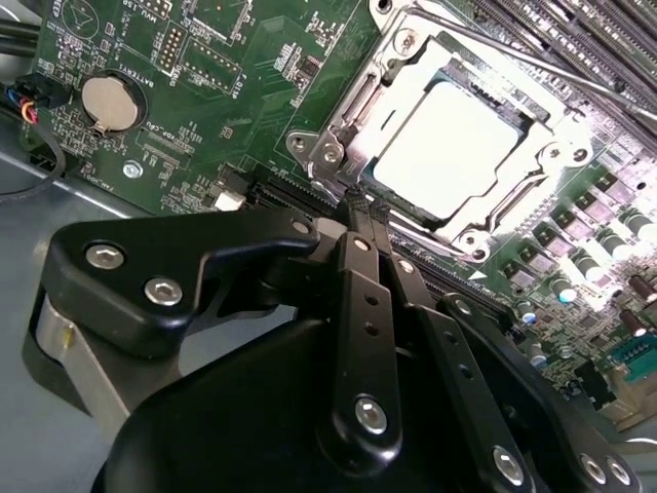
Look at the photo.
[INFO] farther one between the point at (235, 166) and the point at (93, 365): the point at (235, 166)
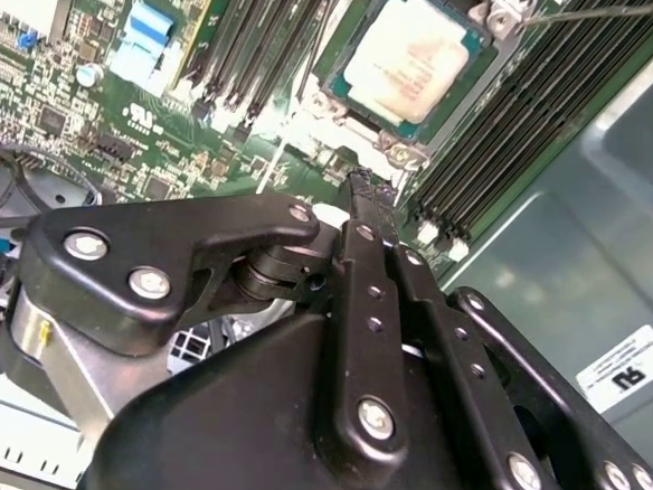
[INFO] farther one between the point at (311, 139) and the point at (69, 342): the point at (311, 139)
